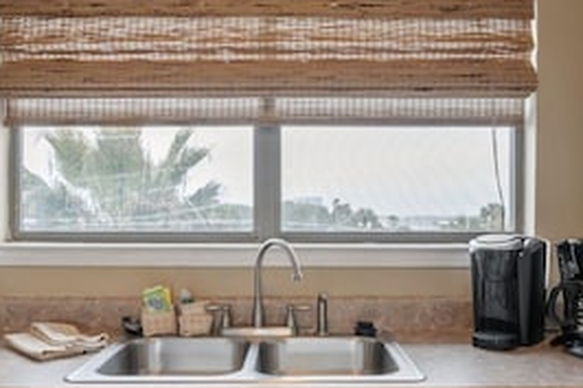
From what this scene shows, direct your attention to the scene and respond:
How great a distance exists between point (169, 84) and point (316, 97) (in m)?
0.50

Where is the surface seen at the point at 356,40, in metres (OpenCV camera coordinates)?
(0.22, -0.52, 1.94)

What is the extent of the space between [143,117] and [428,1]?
1.05 meters

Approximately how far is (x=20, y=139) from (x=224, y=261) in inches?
34.4

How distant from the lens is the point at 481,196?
6.71 ft

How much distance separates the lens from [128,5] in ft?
6.40

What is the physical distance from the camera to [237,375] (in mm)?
1429

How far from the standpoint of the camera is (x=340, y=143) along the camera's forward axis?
2066mm

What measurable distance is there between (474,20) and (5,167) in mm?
1724

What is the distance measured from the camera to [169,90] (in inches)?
76.2

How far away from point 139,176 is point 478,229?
1246 millimetres

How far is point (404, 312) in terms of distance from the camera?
191 centimetres

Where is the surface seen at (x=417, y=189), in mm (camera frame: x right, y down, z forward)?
(460, -12, 2063)

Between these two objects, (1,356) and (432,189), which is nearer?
(1,356)

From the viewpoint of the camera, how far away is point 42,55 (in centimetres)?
196

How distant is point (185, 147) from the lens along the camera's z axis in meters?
2.06

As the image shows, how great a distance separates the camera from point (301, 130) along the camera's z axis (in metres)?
2.06

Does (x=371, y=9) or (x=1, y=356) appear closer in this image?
(x=1, y=356)

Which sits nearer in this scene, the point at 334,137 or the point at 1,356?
the point at 1,356

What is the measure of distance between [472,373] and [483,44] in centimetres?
112

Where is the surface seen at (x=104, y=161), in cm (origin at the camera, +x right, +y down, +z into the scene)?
(-68, -12, 207)
